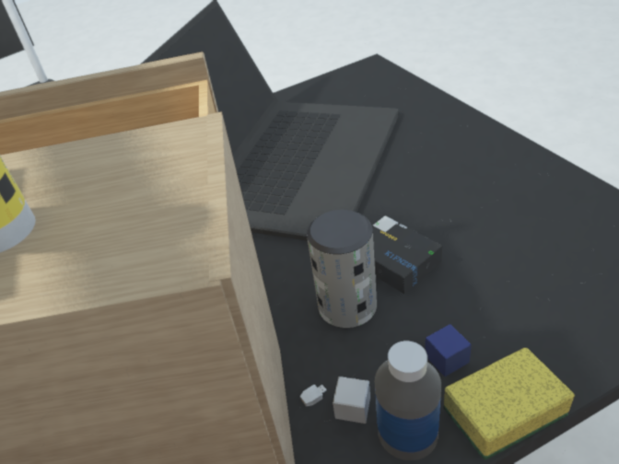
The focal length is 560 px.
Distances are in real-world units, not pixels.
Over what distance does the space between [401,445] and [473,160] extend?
1.537 feet

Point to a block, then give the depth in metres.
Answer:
[352, 400], 0.529 metres

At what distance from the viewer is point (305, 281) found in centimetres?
69.0

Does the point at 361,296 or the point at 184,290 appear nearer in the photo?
the point at 184,290

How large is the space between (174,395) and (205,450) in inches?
2.78

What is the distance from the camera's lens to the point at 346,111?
95.4 centimetres

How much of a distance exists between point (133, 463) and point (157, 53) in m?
0.581

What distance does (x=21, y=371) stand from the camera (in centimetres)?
30.9

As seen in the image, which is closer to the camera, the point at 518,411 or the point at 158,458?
the point at 158,458

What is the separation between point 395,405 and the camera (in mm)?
460

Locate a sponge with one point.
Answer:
(507, 402)

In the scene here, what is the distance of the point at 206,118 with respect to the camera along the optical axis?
41.7 cm

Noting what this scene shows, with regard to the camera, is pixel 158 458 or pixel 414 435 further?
pixel 414 435

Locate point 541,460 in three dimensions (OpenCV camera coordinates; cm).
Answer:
(47.5, 47.1, 119.9)

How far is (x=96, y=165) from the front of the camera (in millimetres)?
388

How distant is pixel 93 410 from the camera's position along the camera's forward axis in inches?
13.45

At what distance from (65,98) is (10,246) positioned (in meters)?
0.262

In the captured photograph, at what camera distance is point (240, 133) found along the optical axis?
0.907 meters

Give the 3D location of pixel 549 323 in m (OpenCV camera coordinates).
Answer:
(0.249, 0.095, 0.606)
